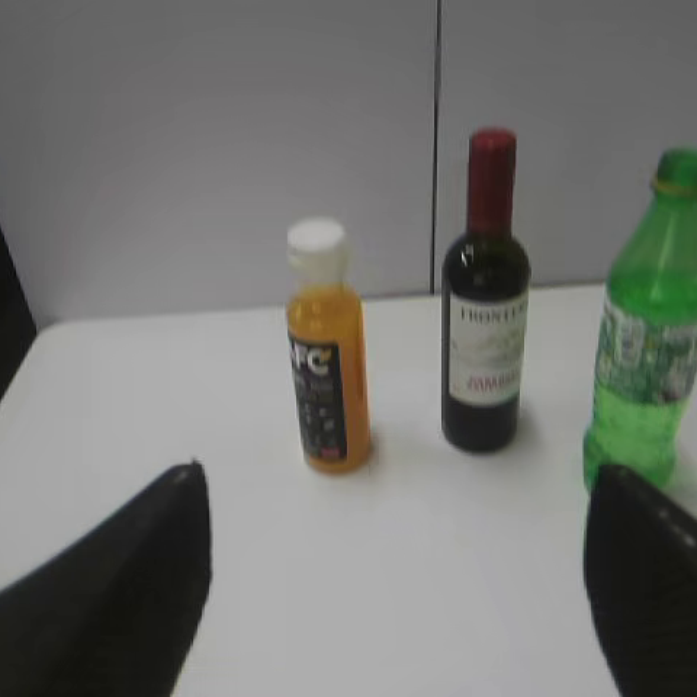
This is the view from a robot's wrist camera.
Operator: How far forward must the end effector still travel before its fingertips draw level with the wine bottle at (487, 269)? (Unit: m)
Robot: 0.352 m
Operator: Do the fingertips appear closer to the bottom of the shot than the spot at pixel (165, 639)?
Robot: No
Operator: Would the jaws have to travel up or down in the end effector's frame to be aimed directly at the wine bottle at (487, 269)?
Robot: Down
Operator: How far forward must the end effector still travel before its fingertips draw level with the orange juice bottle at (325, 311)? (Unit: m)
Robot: 0.351 m
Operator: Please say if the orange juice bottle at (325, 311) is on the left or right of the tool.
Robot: Left
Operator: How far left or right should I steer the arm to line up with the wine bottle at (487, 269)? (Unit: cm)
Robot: Right 6.4 cm
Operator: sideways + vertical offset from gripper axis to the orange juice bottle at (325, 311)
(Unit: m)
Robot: Left 0.043 m; down 0.084 m
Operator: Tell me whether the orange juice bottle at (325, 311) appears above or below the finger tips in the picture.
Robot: Above
